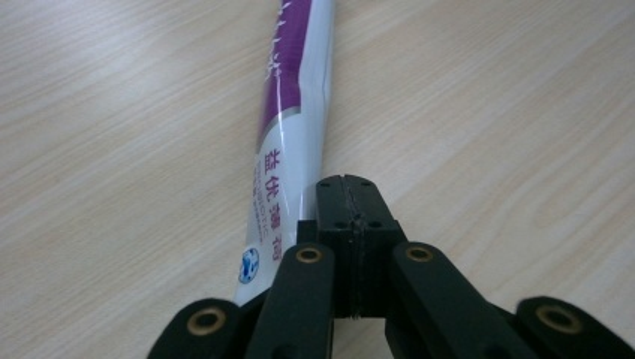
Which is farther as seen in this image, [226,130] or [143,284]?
[226,130]

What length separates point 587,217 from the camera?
133 mm

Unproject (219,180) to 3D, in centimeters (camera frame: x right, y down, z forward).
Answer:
(-4.3, 0.0, 14.2)

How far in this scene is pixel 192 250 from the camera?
127 millimetres

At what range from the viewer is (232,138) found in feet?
0.502

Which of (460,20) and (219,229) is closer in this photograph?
(219,229)

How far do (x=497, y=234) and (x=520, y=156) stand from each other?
4.2 cm

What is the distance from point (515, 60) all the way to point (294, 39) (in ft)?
0.404

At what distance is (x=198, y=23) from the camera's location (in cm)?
19.4

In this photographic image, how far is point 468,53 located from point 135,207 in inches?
7.31

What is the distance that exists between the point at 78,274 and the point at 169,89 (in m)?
0.096

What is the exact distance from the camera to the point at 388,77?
17.2 centimetres

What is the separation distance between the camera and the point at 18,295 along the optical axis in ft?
0.393

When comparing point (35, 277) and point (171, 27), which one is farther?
point (171, 27)

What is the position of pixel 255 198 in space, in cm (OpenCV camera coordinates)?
(-2.1, 0.6, 11.0)

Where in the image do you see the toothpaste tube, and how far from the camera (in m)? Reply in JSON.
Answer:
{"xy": [289, 150], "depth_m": 0.109}

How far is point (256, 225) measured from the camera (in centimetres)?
10.4

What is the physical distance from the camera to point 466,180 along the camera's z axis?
14.2 centimetres
